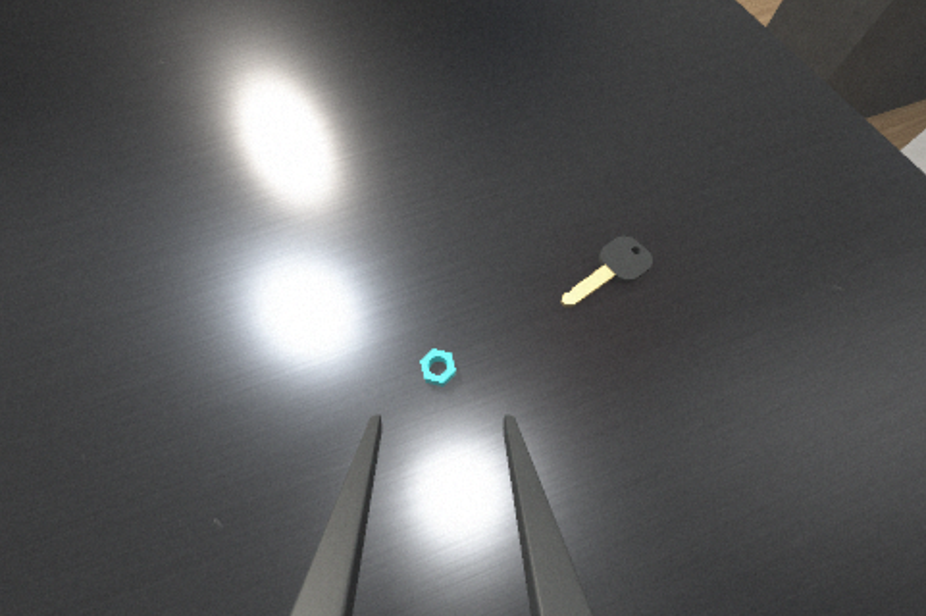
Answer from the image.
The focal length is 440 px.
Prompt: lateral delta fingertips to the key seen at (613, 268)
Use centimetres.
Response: 7.7 cm right or so.

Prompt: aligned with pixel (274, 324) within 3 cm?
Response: No.

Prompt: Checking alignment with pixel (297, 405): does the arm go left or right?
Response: Left, no doubt.

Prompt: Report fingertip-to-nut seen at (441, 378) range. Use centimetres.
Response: Estimated at 2.3 cm.

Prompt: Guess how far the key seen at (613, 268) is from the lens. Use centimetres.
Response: 20.0 cm from the camera.

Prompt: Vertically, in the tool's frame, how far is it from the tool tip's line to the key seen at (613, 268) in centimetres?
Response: Just 2.9 cm up.

